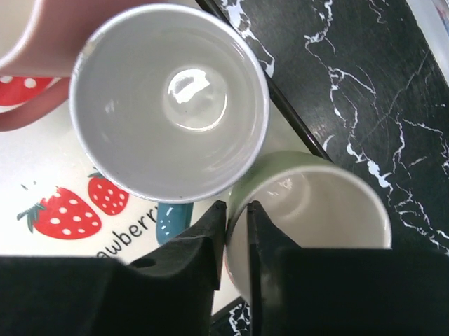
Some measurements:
Q: How deep is the blue-grey textured mug at column 168, row 91 relative to the fingertips, in the gripper's pointing direction? A rough figure will do.
A: about 3 inches
Q: pointing line of jaws within 1 inch of the blue-grey textured mug at column 168, row 91
Return a boolean.
A: false
